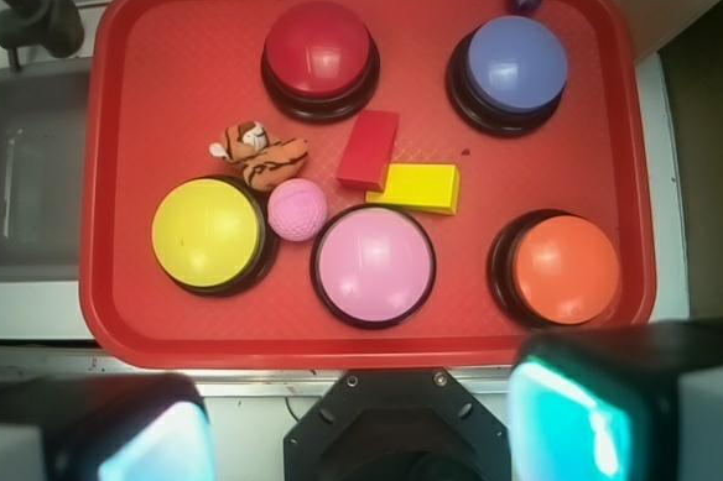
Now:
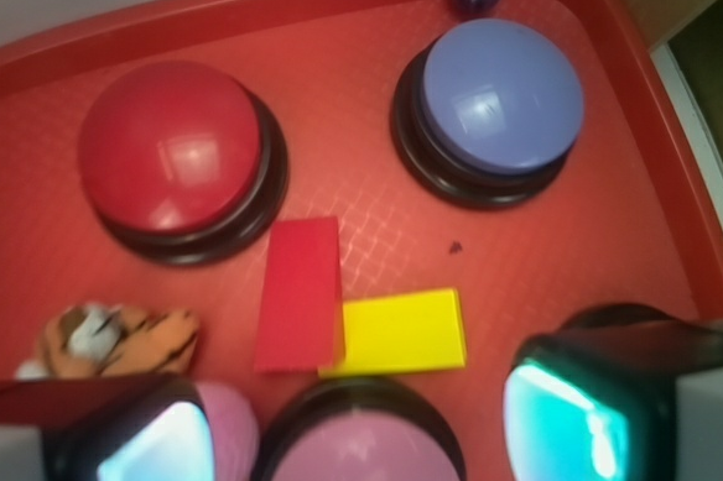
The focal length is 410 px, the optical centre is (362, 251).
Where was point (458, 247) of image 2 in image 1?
[467, 152]
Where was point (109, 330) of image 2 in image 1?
[263, 138]
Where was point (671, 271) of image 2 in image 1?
[607, 207]
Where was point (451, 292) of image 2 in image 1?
[453, 166]
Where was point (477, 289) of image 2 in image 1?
[472, 180]
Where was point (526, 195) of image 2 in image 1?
[519, 132]
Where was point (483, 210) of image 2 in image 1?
[490, 135]
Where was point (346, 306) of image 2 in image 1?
[391, 165]
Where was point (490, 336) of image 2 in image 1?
[473, 210]
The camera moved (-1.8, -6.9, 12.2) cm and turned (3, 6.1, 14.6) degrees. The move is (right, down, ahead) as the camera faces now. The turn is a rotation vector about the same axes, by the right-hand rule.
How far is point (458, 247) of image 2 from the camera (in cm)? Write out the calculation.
Same point in image 1: (467, 152)
Lens distortion: small
Without the rotation = (467, 152) rotated by (-3, -6.1, -14.6) degrees = (396, 159)
Shift in y = 159 - 247 = -88 px
Pixels from centre = 159 - 251 = -92 px
Depth = (focal length × move down - pixels from centre × move ahead) / shift = (410 × (-6.9) - (-92) × 12.2) / (-88) = (-2829 - (-1122.4)) / (-88) = -1706.6 / (-88) = 19.4 cm
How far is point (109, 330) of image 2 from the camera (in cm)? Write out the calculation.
Same point in image 1: (263, 138)
Lens distortion: too large to triangulate
Estimated depth ≈ 14.5 cm
